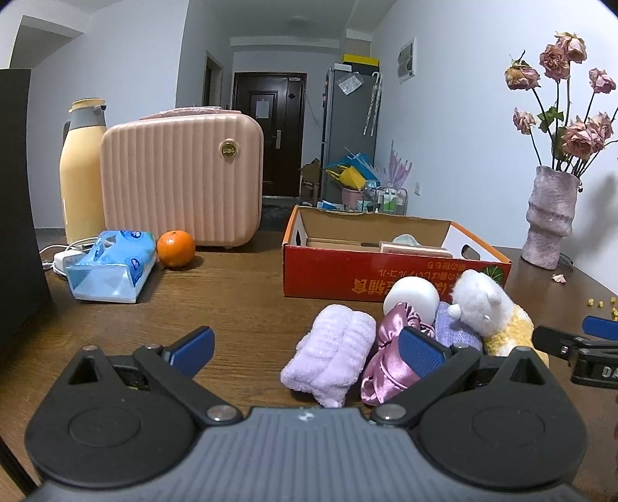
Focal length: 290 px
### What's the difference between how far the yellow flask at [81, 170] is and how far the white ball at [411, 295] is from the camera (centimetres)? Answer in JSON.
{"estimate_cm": 12.5}

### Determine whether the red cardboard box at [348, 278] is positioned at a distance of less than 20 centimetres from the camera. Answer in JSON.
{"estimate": false}

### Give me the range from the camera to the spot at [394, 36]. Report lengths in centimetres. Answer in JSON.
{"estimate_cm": 204.0}

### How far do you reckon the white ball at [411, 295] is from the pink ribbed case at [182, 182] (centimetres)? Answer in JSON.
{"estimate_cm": 38.5}

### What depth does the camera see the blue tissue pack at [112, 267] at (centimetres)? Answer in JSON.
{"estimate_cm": 29.0}

